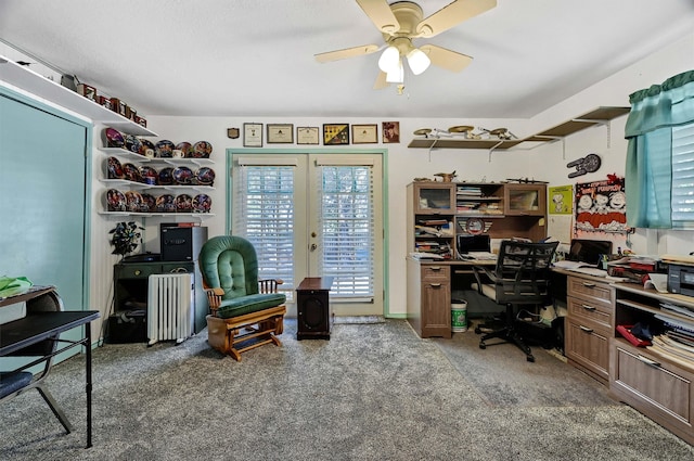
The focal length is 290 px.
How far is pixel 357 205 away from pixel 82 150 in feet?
9.35

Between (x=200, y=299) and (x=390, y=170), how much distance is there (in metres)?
2.75

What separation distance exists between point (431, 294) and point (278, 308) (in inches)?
62.9

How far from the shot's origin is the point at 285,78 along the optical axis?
8.88 feet

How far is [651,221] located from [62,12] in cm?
441

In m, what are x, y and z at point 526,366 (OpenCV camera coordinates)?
(1.52, 1.15, 2.45)

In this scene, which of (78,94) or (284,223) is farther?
(284,223)

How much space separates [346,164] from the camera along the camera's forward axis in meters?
3.68

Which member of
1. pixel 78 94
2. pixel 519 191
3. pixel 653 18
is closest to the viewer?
pixel 653 18

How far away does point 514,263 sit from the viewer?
2689 millimetres

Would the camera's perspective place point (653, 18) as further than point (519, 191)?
No

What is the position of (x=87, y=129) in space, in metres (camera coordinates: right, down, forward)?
(-2.53, -0.98, 2.82)

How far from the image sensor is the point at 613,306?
2068mm

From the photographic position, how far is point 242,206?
145 inches

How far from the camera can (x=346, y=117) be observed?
3.71 meters

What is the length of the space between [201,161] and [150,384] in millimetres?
2397

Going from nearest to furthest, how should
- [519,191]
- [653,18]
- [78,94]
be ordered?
[653,18], [78,94], [519,191]

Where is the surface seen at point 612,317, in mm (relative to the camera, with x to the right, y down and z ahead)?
(1902, 622, 2078)

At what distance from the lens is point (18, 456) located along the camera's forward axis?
4.95 ft

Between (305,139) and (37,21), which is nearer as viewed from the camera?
(37,21)

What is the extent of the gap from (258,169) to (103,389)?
2.57m

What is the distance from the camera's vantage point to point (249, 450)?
1.55 m

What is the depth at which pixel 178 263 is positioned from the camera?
3.10 metres
